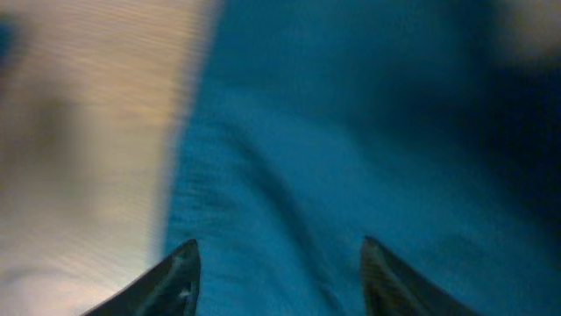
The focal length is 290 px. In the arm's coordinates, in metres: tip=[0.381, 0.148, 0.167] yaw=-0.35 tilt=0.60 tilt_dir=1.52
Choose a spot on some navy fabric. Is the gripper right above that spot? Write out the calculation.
Navy fabric: pixel (339, 150)
Going straight down, the gripper lands at: (315, 220)
Offset right in the picture: about 0.023 m
Offset up in the picture: about 0.066 m
Picture right, in the arm's axes = (cos(yaw), sin(yaw)) = (cos(-0.35), sin(-0.35)) = (0.939, -0.343)
Picture up, in the arm's axes = (-sin(yaw), cos(yaw)) = (0.343, 0.939)
Move = offset right * picture right + offset up * picture up = 0.023 * (0.939, -0.343) + 0.066 * (0.343, 0.939) = (0.044, 0.054) m
New position = tip + move = (0.381, 0.148) + (0.044, 0.054) = (0.425, 0.202) m
Length of the move = sqrt(0.044^2 + 0.054^2) = 0.070 m
Lined up (within 0.02 m)? 0.070 >= 0.02, so no
